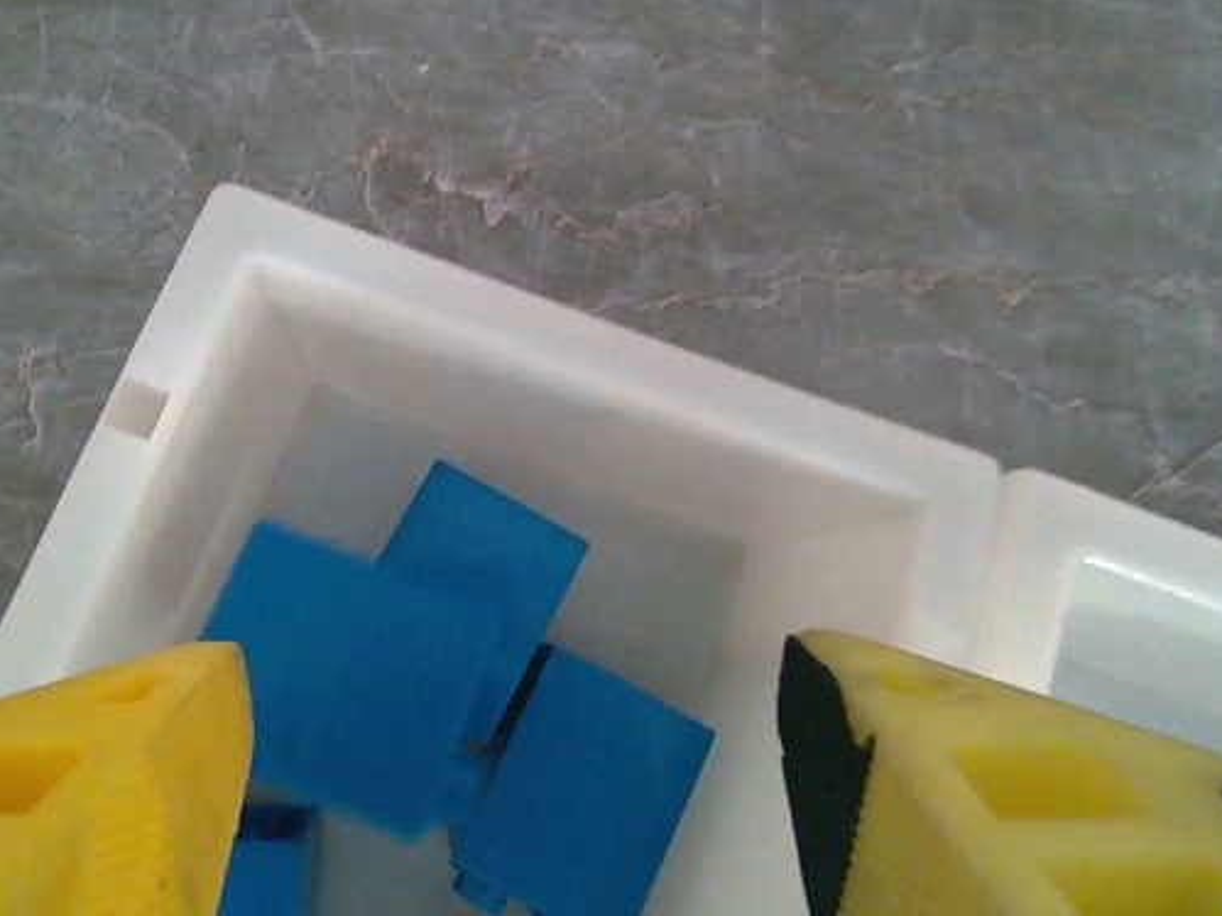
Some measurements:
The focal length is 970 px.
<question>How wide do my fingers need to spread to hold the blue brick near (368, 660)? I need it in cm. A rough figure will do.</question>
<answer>4 centimeters</answer>
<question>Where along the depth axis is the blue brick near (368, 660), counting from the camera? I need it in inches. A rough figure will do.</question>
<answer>6 inches</answer>
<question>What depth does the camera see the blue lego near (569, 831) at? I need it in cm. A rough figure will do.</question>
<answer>16 centimeters</answer>
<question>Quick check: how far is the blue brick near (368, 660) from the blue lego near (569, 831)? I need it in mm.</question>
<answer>49 millimeters</answer>
